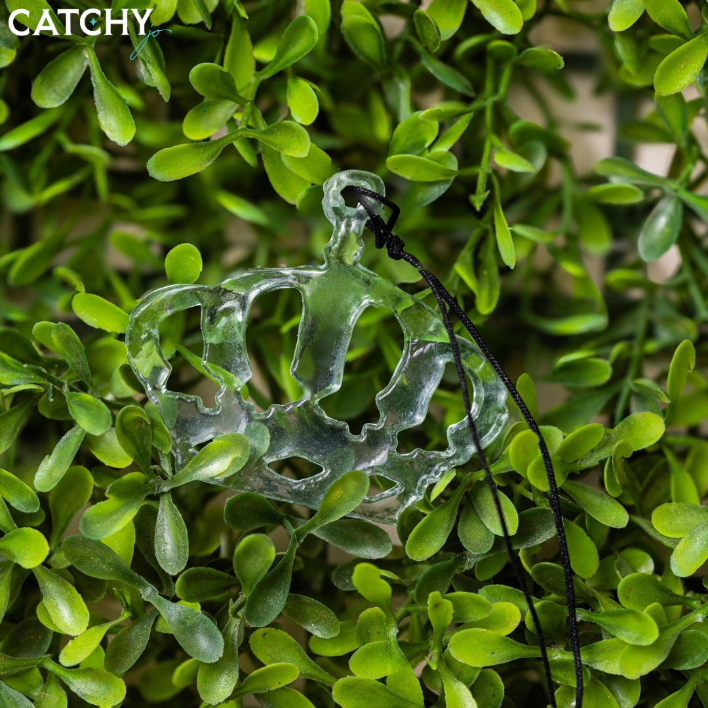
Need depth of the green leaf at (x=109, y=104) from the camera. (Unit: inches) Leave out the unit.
7.6
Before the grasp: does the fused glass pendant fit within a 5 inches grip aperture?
Yes.
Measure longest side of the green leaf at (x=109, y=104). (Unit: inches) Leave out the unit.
0.8
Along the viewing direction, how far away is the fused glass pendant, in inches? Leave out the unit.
7.7
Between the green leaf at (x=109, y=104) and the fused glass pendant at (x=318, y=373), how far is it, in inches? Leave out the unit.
2.5
